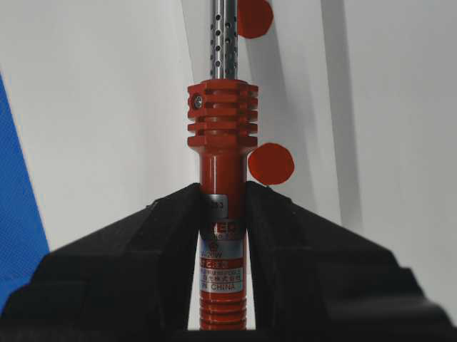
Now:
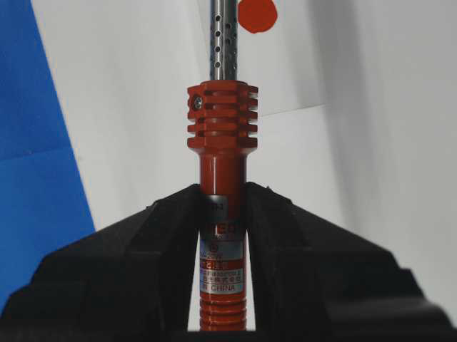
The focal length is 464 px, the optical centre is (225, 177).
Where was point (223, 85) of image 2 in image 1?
moved
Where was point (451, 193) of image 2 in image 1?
out of view
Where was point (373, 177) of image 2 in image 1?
hidden
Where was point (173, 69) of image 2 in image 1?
hidden
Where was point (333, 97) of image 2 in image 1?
hidden
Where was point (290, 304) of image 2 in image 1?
on the gripper
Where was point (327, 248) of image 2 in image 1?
on the gripper
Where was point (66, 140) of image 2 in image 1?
hidden
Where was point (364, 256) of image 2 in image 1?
on the gripper
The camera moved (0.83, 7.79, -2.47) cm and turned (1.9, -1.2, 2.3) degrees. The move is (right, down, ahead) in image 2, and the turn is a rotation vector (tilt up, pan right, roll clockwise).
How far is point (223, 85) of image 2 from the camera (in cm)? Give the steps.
In image 1: it moved, so can't triangulate
Depth by eye ≈ 15.1 cm
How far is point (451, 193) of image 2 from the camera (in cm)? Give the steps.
In image 1: out of view, so can't triangulate
Depth by eye ≈ 25.3 cm
